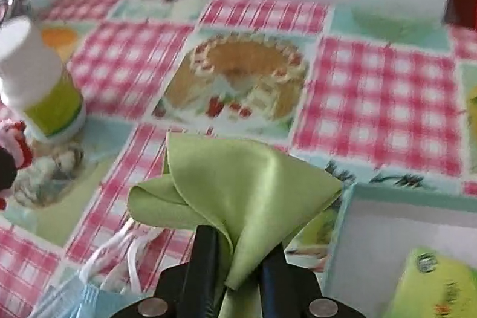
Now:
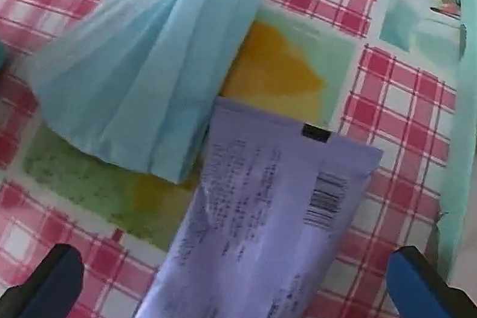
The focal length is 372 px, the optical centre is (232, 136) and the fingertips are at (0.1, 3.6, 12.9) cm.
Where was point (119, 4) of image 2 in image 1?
[47, 310]
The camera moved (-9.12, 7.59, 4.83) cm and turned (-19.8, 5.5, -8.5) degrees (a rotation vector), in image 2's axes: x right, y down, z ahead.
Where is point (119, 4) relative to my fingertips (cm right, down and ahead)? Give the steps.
Match in image 1: (47, 310)
Lens distortion: too large to triangulate
Depth by eye ≈ 14.8 cm
Right of the camera ≈ -4.9 cm
Down from the camera ≈ -5.7 cm
From the fingertips = (right, down, depth) - fingertips = (-4.9, -5.7, 14.8) - (0.1, 3.6, 12.9) = (-5.0, -9.3, 1.9) cm
Would the fingertips close on that exact spot? no
